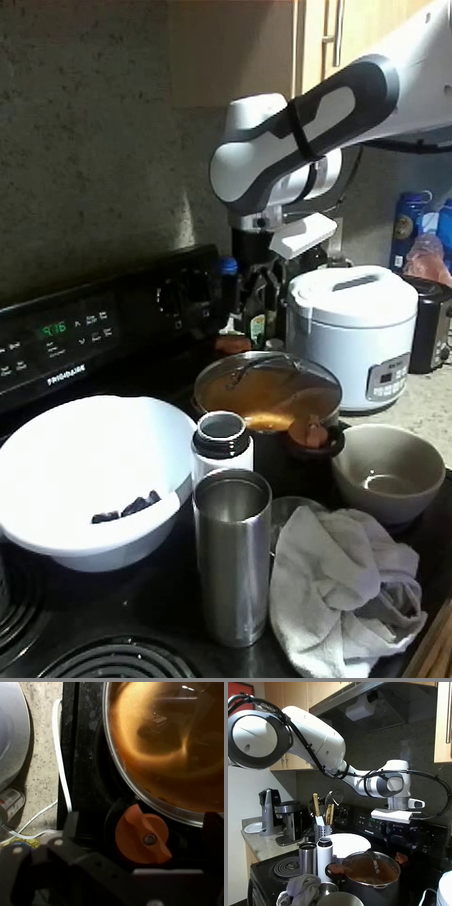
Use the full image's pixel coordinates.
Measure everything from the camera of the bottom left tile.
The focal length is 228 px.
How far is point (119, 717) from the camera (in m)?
0.317
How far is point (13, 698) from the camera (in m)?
0.306
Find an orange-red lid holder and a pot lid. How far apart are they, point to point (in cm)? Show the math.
Orange-red lid holder: pixel (135, 837), depth ≈ 21.6 cm
Pot lid: pixel (192, 784), depth ≈ 33.5 cm
Offset across the image ≈ 11.6 cm
Depth offset = 33.5 - 21.6 = 11.9 cm
Distance = √(offset across the image² + depth offset²) = √(11.6² + 11.9²) = 16.6 cm
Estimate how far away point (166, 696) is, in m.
0.312
